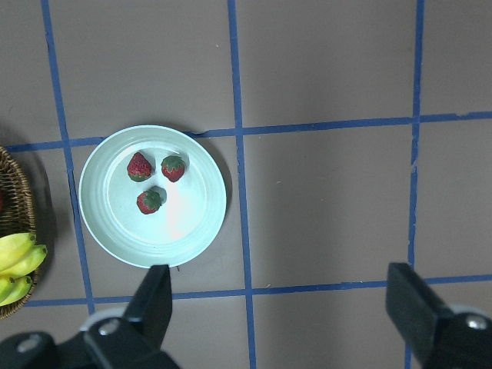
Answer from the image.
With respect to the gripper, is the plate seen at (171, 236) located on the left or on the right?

Left.

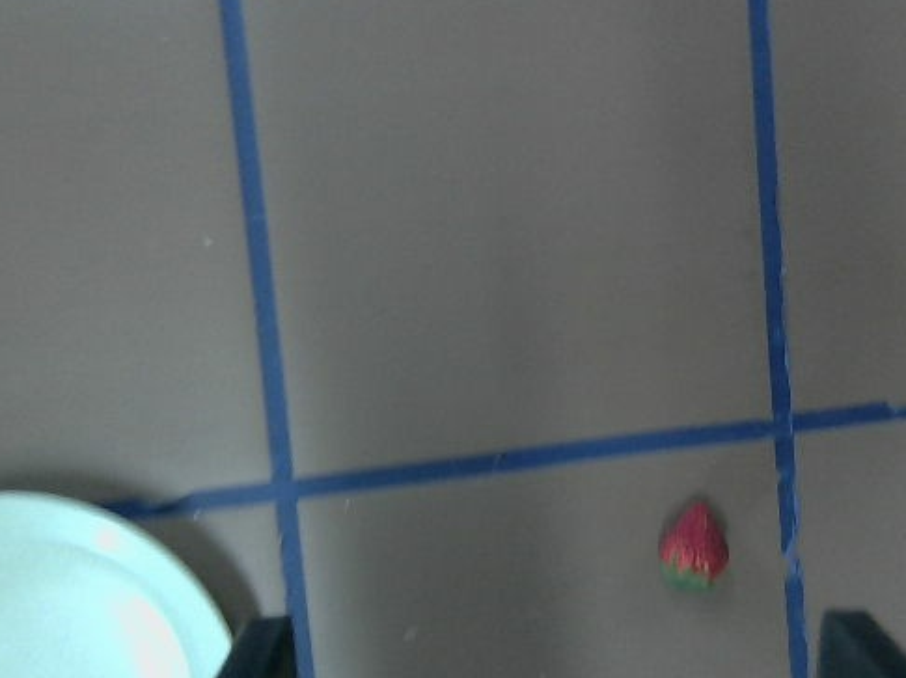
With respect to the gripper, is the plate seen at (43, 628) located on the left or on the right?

Left.

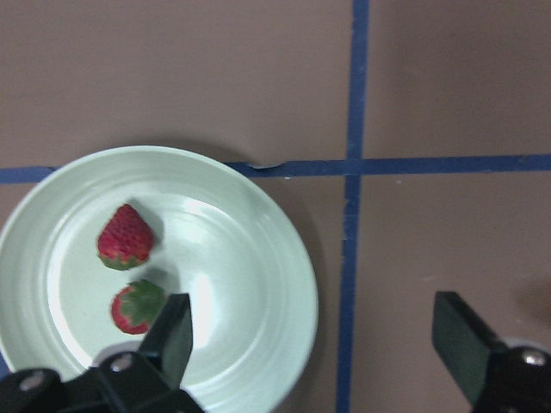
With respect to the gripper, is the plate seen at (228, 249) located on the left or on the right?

Left.

